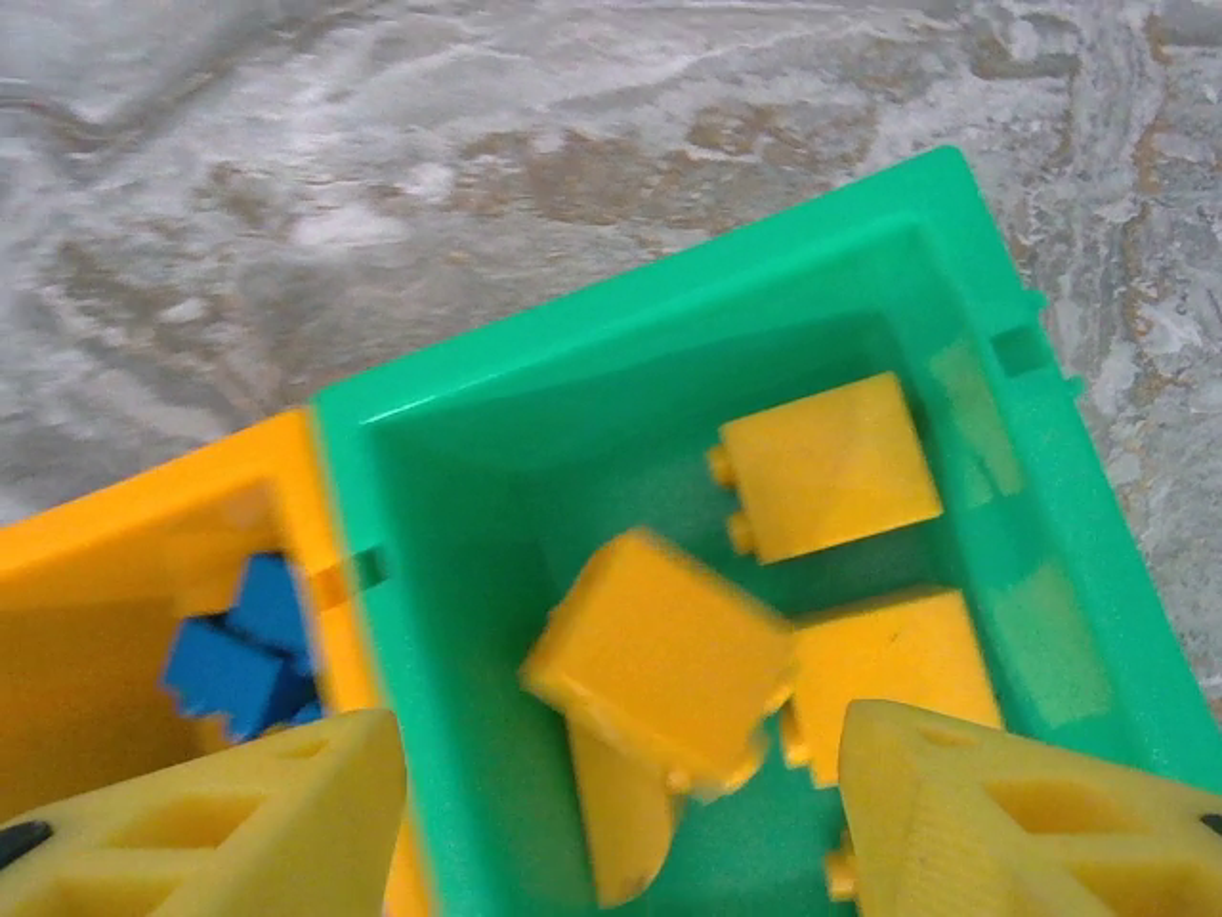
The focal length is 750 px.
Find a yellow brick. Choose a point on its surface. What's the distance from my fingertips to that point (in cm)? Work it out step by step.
Where the fingertips would meet: at (622, 741), depth: about 9.3 cm
Yellow brick: at (829, 469), depth: about 15.8 cm
Ahead = object depth - fingertip depth = 15.8 - 9.3 = 6.5 cm
Right of the fingertips: about 4.5 cm
Down from the fingertips: about -3.3 cm
Straight-line distance = sqrt(ahead^2 + right^2 + down^2) = sqrt(6.5^2 + 4.5^2 + (-3.3)^2) = 8.6 cm
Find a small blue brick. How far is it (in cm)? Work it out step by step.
Position in the image: (218, 673)
Edges: (173, 649), (288, 717)
Size in the image = sqrt((288 - 173)^2 + (717 - 649)^2) = 134 px
Actual size: about 3.5 cm
Depth = focal length * actual size / size in the image = 750 * 3.5 / 134 = 19.6 cm
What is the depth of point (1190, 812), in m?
0.063
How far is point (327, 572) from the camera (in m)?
0.135
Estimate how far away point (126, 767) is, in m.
0.198
